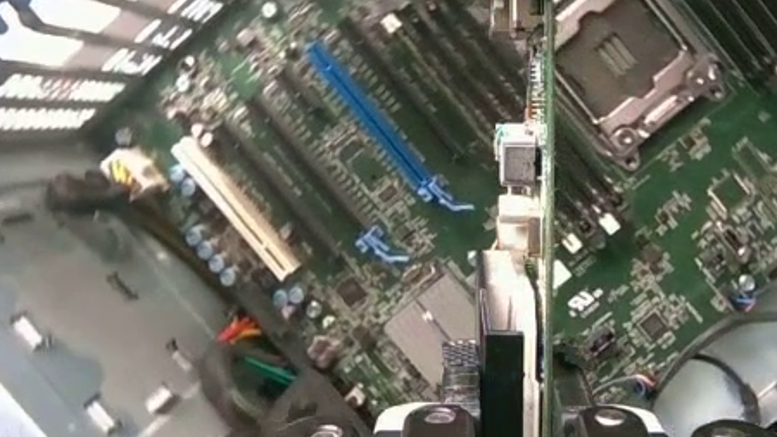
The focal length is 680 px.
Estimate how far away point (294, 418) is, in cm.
28.4
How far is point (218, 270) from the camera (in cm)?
34.6
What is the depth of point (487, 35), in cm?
34.3
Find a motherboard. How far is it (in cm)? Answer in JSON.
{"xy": [318, 137], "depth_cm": 34.9}
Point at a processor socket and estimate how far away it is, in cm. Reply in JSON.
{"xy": [632, 61], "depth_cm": 34.4}
